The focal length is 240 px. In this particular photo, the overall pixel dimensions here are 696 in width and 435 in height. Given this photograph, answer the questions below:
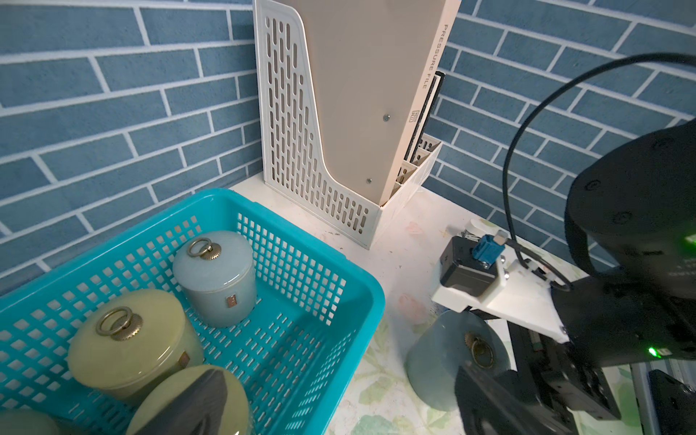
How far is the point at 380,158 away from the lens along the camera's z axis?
13.45 inches

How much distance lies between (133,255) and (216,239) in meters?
0.08

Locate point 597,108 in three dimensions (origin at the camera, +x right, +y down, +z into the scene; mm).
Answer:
(436, -196, 413)

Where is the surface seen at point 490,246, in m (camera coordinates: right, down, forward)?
(0.108, 0.010, 0.175)

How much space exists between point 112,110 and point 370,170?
0.34 metres

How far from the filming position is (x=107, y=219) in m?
0.36

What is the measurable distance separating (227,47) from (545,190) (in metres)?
0.65

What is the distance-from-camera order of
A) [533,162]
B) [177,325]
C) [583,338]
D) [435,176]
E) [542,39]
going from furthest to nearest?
1. [435,176]
2. [533,162]
3. [542,39]
4. [177,325]
5. [583,338]

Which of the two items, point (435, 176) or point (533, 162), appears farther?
point (435, 176)

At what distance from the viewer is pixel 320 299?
0.32 m

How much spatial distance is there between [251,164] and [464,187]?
1.675 feet

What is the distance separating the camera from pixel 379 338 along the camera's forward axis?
1.099 ft

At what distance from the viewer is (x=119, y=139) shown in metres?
0.33

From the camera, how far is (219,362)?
0.29 metres

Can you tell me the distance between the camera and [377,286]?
259 millimetres

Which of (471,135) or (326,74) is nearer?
(326,74)

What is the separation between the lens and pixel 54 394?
235 mm

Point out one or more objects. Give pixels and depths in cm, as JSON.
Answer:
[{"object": "basket", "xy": [361, 302], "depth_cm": 26.9}]
